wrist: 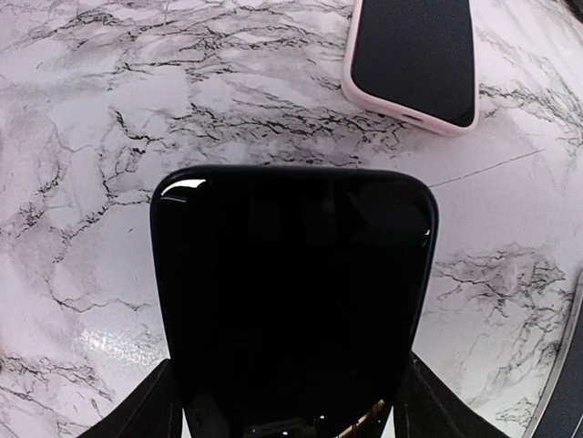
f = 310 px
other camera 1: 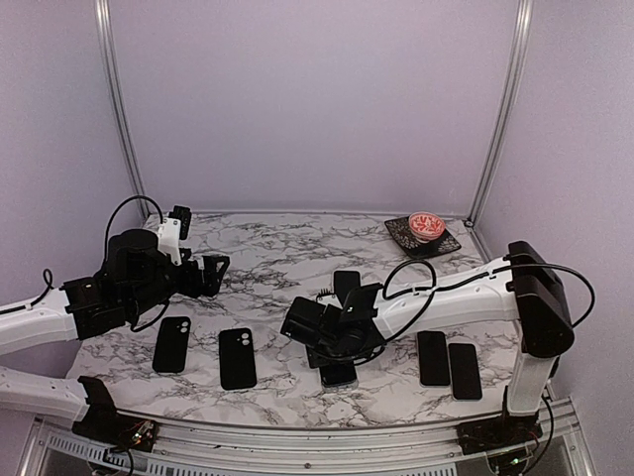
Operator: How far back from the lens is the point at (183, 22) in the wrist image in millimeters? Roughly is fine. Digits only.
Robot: 142
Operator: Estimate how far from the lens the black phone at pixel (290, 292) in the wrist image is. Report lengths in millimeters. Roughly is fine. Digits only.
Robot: 78
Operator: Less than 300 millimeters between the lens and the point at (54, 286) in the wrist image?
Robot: yep
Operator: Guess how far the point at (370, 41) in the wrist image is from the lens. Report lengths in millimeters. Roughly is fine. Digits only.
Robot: 136
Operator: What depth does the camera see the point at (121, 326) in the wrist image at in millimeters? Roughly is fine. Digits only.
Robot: 128
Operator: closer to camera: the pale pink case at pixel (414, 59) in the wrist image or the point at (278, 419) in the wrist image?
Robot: point at (278, 419) in the wrist image
